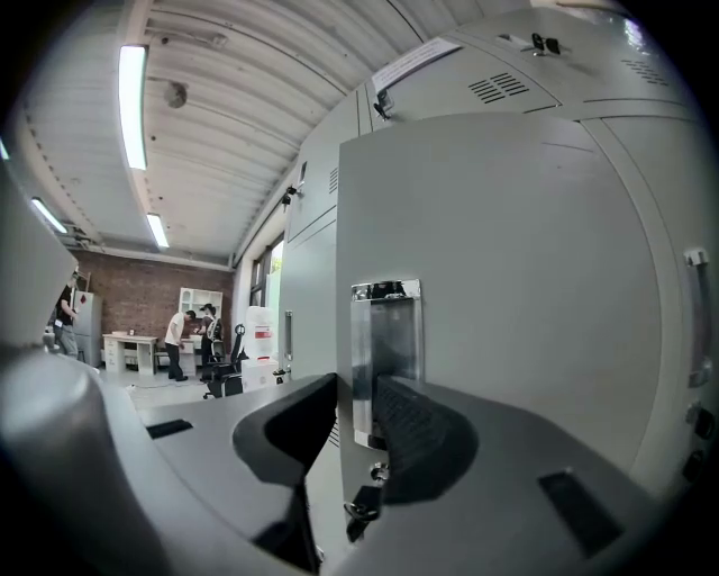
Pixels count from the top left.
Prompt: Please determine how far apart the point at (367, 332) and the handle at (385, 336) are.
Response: 1.2 cm

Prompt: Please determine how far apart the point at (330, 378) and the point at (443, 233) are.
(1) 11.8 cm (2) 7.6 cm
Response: (1) 11.8 cm

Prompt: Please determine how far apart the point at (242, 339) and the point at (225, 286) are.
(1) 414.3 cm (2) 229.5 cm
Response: (2) 229.5 cm

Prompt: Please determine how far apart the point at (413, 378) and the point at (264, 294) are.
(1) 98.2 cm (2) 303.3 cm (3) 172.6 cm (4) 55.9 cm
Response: (2) 303.3 cm

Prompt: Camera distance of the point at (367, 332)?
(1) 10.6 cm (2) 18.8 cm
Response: (1) 10.6 cm

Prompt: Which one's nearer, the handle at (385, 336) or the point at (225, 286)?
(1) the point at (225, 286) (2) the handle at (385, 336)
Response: (2) the handle at (385, 336)

